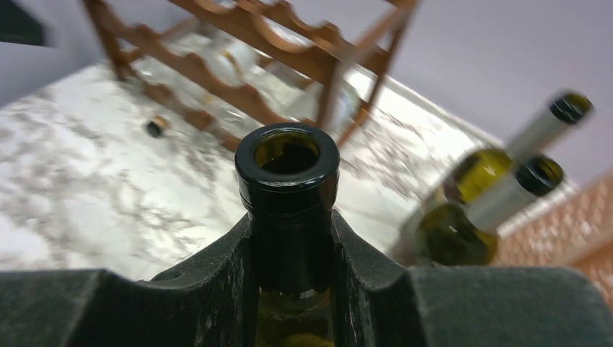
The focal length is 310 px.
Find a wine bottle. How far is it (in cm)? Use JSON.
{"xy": [454, 240], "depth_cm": 26.7}
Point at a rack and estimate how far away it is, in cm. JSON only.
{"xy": [322, 61], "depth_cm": 29.5}
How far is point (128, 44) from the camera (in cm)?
56.3
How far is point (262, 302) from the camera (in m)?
0.130
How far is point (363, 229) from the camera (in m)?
0.483
